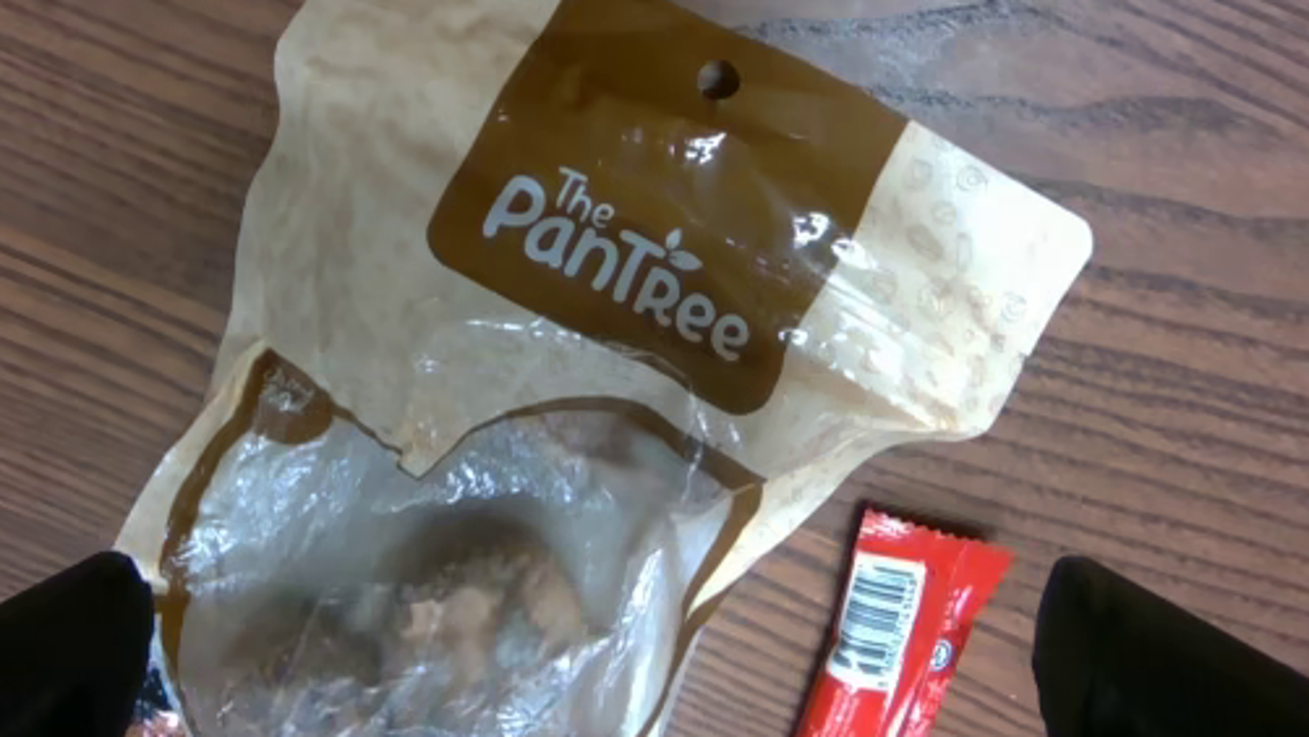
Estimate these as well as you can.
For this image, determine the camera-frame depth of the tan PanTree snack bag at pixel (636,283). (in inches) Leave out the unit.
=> 6.1
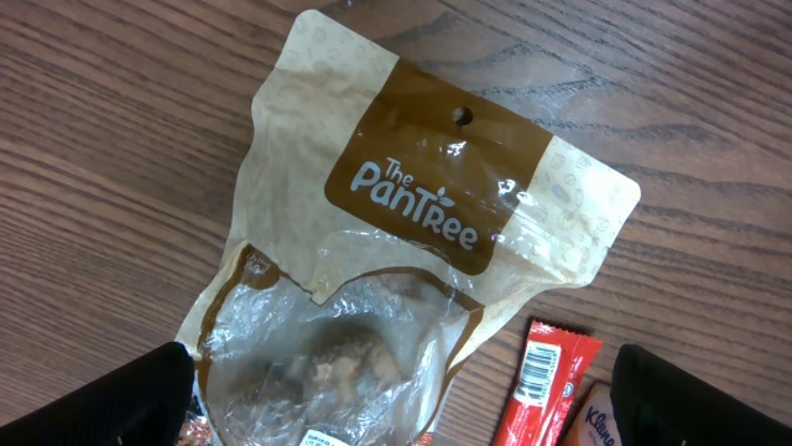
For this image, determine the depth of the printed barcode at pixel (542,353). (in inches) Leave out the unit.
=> 7.4
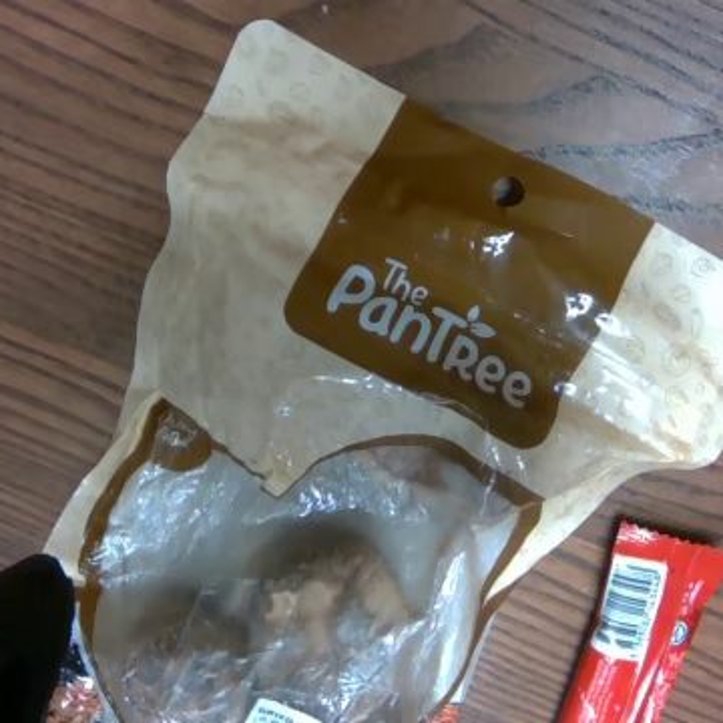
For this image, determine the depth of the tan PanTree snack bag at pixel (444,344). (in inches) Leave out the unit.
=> 6.1
